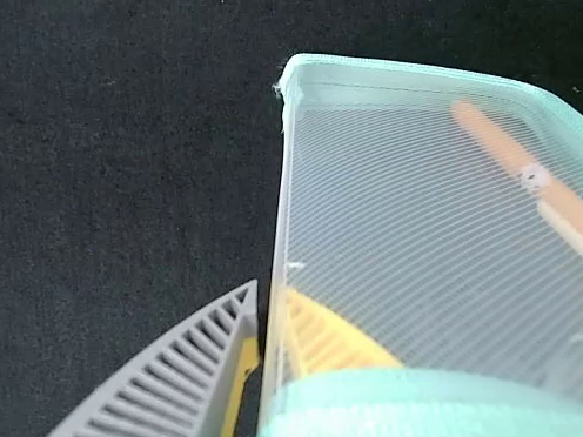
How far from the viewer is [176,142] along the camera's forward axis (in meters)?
0.244

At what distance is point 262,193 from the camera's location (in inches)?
9.70

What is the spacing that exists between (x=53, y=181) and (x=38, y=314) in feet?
0.217

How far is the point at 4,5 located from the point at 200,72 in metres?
0.091

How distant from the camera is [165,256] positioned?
254 millimetres

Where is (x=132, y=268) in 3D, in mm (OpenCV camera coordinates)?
(-76, 24, 256)

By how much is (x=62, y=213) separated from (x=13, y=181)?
2.7 cm

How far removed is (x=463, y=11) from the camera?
0.761ft

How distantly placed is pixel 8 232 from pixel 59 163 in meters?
0.042

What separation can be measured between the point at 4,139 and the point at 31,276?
66 mm

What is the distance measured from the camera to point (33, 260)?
0.256 m

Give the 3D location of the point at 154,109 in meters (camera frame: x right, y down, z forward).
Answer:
(-0.062, -0.049, 0.242)

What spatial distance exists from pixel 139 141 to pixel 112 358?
0.357ft

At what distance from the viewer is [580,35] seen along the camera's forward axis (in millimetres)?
233

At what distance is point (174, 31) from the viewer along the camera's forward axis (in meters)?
0.236

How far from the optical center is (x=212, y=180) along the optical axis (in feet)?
0.806

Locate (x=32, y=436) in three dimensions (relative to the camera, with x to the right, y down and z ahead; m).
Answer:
(-0.131, 0.110, 0.273)

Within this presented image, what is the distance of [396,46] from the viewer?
23.5 centimetres
